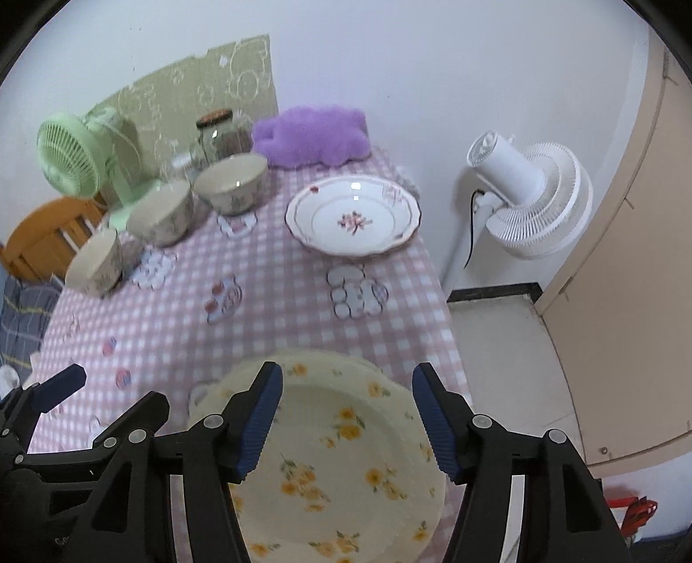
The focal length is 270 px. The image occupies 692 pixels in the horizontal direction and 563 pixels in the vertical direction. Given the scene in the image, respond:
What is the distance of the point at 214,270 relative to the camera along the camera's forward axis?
0.334 m

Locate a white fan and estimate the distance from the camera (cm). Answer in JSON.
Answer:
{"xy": [529, 195], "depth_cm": 43.1}

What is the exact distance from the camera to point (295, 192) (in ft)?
1.419

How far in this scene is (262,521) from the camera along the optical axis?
6.00 inches

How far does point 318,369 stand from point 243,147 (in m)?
0.449

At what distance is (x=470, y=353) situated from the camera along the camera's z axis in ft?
3.251

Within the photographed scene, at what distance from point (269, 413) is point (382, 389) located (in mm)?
118

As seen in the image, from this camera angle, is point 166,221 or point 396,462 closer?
point 396,462

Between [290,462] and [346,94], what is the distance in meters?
0.601

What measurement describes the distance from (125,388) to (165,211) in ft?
0.963

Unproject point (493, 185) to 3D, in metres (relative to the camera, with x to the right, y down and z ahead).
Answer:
(0.293, -0.196, 0.463)

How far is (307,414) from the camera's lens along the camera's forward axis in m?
0.195

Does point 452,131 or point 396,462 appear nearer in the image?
point 396,462

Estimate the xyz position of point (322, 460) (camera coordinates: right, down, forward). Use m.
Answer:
(-0.019, 0.141, 0.182)

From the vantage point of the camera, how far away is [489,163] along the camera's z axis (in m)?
0.414

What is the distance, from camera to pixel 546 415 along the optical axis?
2.573 ft

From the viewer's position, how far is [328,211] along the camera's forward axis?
0.384 metres
